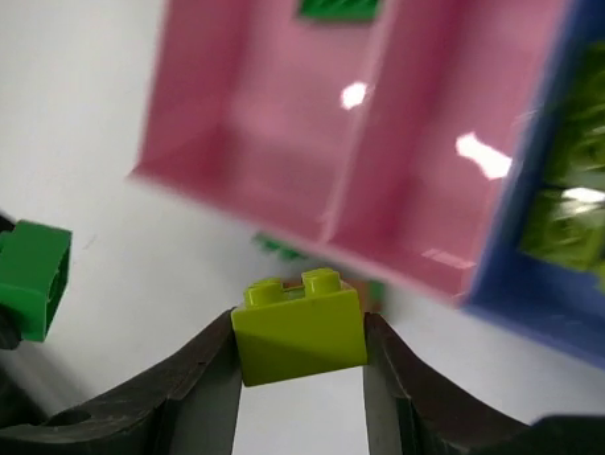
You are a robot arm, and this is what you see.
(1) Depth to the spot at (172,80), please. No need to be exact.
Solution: About 34 centimeters from the camera.
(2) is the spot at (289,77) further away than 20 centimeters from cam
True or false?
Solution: true
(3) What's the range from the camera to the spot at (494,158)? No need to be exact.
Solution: 28 centimeters.
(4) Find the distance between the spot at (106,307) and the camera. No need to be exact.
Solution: Around 46 centimeters.
